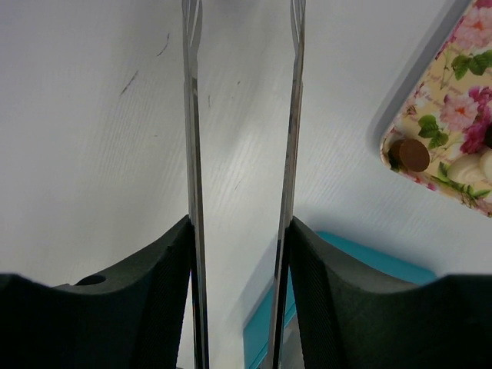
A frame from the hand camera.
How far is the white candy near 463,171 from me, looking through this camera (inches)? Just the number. 10.8
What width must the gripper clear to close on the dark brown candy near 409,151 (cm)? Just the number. 2.5
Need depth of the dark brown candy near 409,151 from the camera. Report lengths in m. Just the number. 0.257
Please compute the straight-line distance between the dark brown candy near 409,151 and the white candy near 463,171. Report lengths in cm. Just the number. 6.4
